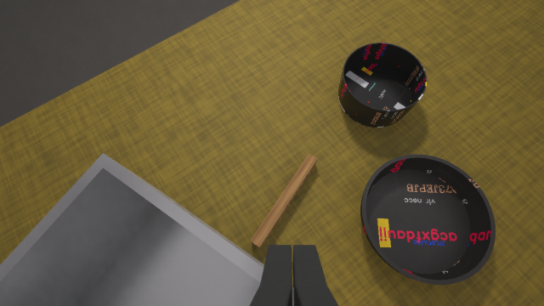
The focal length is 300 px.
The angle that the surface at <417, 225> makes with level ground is 0 degrees.
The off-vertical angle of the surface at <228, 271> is 90 degrees.
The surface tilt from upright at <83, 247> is 0 degrees.
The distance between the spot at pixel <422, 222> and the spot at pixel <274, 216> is 16cm.
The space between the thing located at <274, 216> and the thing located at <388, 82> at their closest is 7cm.
